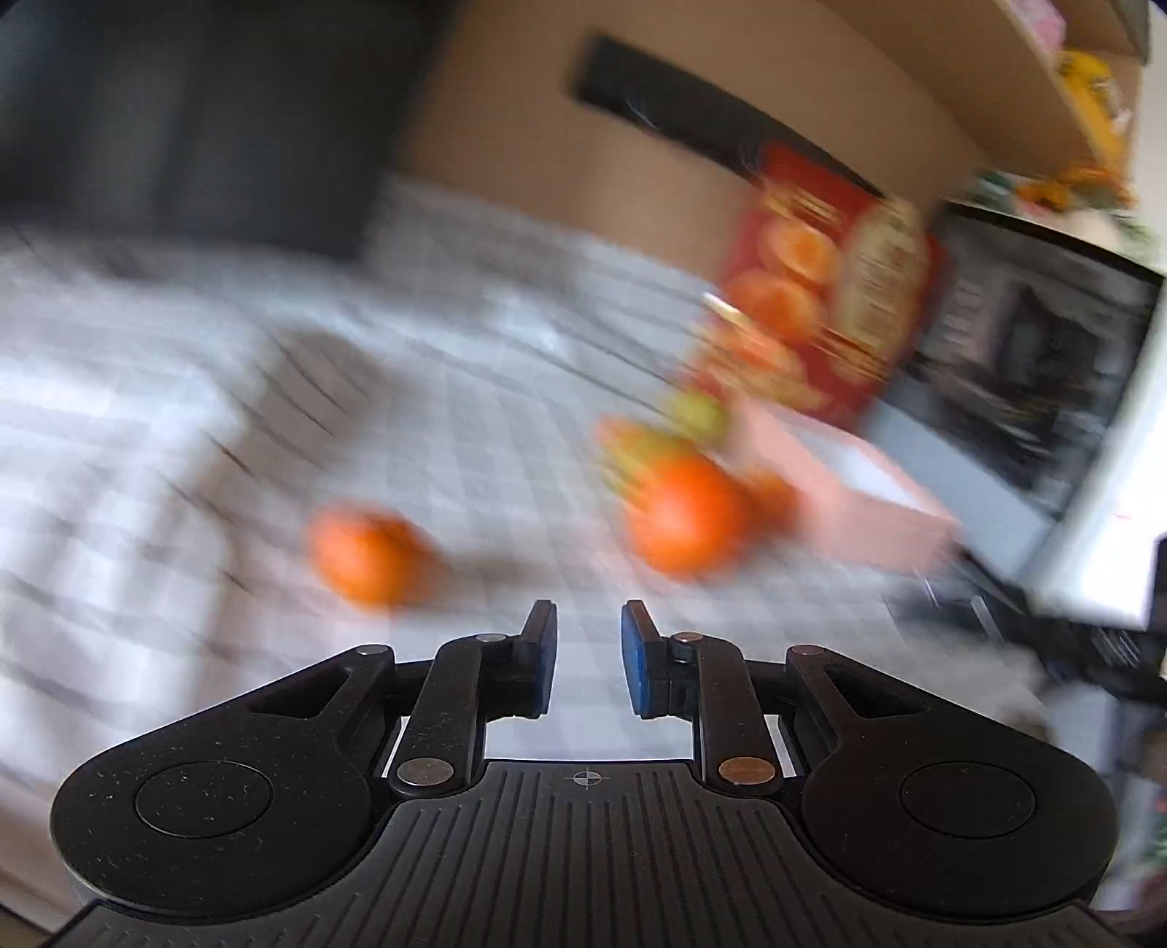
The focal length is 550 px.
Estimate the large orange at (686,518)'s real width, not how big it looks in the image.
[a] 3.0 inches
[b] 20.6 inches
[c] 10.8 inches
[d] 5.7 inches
a

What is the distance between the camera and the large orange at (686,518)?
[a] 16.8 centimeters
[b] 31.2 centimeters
b

